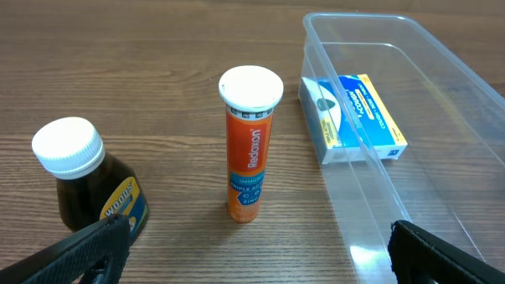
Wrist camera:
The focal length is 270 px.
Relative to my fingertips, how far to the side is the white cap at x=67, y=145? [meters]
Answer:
0.097 meters left
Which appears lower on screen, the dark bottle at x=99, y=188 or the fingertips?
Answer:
The fingertips
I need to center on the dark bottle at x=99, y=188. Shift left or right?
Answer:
Left
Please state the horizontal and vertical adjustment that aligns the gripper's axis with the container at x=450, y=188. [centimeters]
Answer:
19.4 centimeters right, 9.5 centimeters down
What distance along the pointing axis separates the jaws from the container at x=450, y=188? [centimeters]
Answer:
Approximately 14.9 centimeters
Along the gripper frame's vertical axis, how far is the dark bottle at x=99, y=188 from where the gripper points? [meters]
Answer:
0.026 meters down
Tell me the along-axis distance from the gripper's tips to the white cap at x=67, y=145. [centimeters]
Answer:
Approximately 5.0 centimeters
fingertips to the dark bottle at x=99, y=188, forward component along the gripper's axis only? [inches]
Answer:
Approximately 2.3 inches
